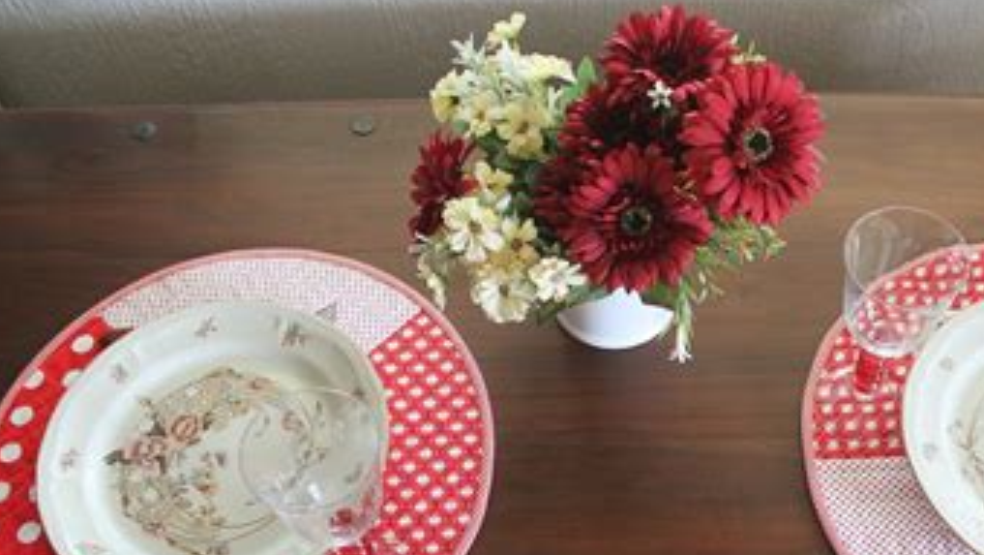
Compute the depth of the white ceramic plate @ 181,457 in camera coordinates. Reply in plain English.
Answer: 1.01 metres or so.
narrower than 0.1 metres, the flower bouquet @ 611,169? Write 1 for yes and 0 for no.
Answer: 0
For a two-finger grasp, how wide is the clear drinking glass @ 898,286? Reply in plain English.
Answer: I'd estimate 0.07 metres.
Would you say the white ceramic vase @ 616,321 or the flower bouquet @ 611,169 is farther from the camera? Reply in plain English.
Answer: It would be the white ceramic vase.
